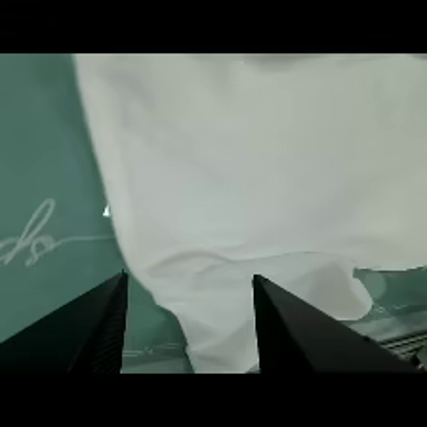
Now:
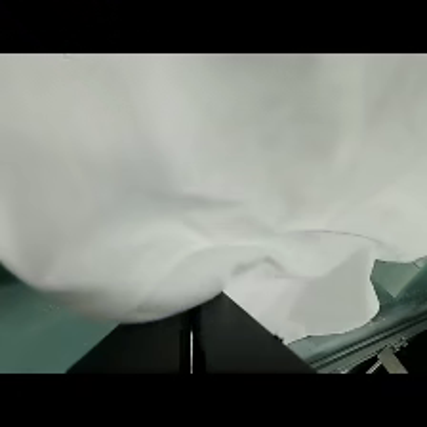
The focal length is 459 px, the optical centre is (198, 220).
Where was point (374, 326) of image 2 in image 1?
[407, 325]
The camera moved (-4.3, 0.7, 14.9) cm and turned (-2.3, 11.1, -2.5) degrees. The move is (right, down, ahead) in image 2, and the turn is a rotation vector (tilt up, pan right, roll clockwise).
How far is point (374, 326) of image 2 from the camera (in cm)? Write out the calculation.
In image 1: (407, 325)
Lens distortion: small
Corrected for the turn = (407, 325) rotated by (2.3, -11.1, 2.5) degrees = (302, 306)
Disparity in x = 302 - 374 = -72 px
Pixels from centre = 302 - 198 = 104 px
Depth = (focal length · move right - pixels from centre · move ahead) / disparity = (459 · (-4.3) - 104 · 14.9) / (-72) = (-1973.7 - 1549.6) / (-72) = -3523.3 / (-72) = 48.9 cm
